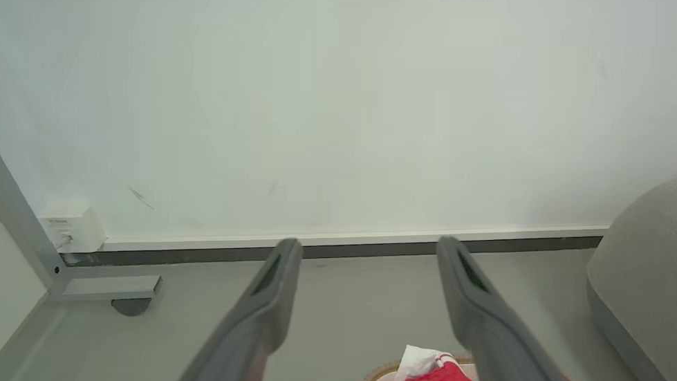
Q1. What's the as-the-crow-flies distance from the surface at (313, 302) to the surface at (514, 248)?
A1. Around 516 millimetres, point to point.

Q2. Quick one: depth of the surface at (385, 16)?
A2. 556 millimetres.

Q3. In terms of distance to the camera, which is greater: the surface at (313, 302) or the surface at (317, 54)?
A3. The surface at (313, 302) is more distant.

Q4. Give me the depth of the surface at (514, 248).
A4. I'd say 806 millimetres.

Q5. How far from the surface at (445, 3) is the surface at (572, 366)?
A5. I'd say 665 millimetres.

Q6. How far from the camera would you say the surface at (445, 3) is?
A6. It's roughly 549 millimetres from the lens.

Q7. What's the depth to the surface at (588, 91)?
A7. Approximately 621 millimetres.

